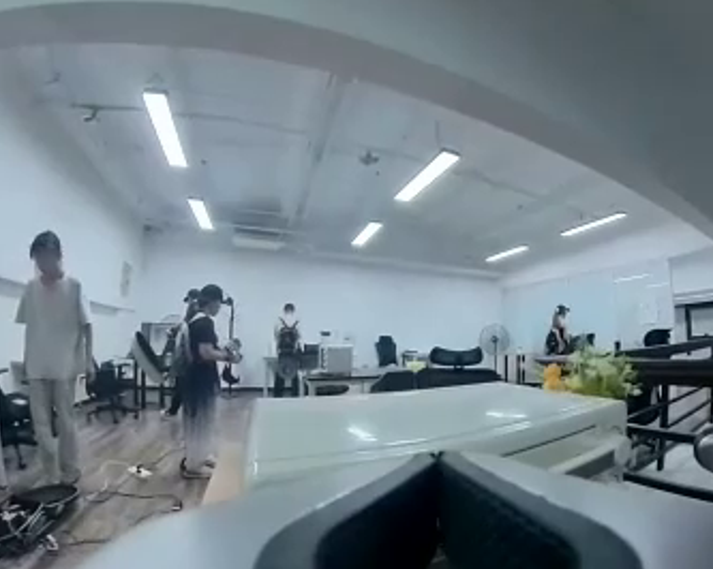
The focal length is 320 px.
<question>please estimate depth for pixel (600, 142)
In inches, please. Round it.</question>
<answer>55 in</answer>
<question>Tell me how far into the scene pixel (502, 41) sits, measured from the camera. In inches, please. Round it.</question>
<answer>48 in</answer>
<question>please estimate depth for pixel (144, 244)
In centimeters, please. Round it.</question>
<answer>537 cm</answer>
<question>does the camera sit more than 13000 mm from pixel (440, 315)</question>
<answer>no</answer>
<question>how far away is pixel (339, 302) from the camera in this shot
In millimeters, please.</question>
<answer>5974 mm</answer>
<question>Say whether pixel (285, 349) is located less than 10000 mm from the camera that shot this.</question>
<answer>yes</answer>
